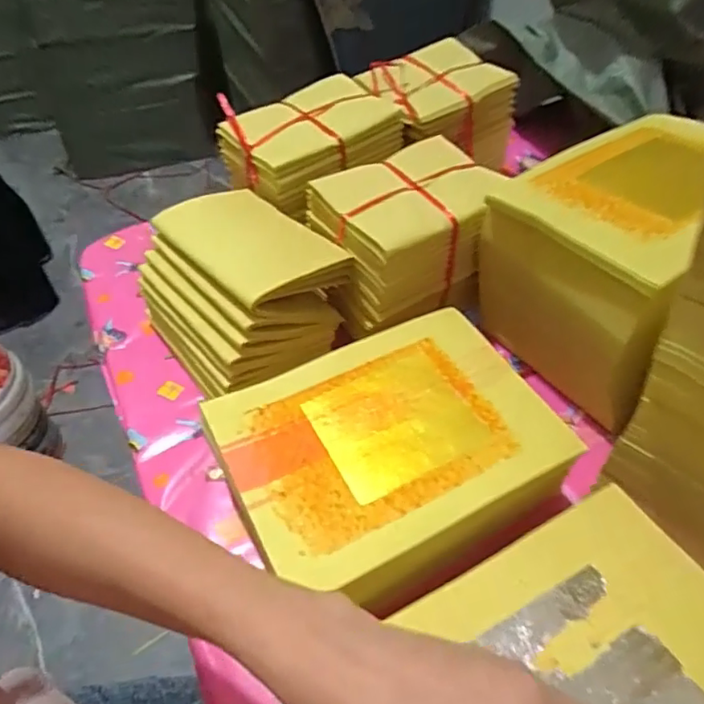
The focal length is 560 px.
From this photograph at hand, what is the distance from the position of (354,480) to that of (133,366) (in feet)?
0.953

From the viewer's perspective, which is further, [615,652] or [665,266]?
[665,266]

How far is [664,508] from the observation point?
40.0cm

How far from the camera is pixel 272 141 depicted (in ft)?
1.855

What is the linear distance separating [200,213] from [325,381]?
9.09 inches

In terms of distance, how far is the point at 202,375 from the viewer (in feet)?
1.648

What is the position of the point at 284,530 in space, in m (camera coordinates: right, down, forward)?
(-0.042, 0.110, 0.347)

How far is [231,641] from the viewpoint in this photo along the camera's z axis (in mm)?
228

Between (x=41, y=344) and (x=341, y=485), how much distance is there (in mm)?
1547

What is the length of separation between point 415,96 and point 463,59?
0.070 m

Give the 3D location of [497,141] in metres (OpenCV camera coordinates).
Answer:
(0.176, -0.254, 0.683)

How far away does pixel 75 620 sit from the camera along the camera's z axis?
113.5 centimetres

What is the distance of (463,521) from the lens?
35.3 centimetres

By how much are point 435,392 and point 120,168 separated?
201.3 centimetres

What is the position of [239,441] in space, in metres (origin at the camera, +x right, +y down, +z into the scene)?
(-0.077, 0.061, 0.386)

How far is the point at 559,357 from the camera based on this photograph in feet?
1.685

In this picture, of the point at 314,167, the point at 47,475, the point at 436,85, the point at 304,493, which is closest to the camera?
the point at 47,475

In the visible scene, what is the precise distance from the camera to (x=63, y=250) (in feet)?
5.986

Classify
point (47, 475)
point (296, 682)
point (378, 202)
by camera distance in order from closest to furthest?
1. point (296, 682)
2. point (47, 475)
3. point (378, 202)

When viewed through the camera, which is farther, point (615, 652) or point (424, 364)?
point (424, 364)

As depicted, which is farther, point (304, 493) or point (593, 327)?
point (593, 327)

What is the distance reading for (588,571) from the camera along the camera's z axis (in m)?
0.333

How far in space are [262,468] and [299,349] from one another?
15.8 centimetres
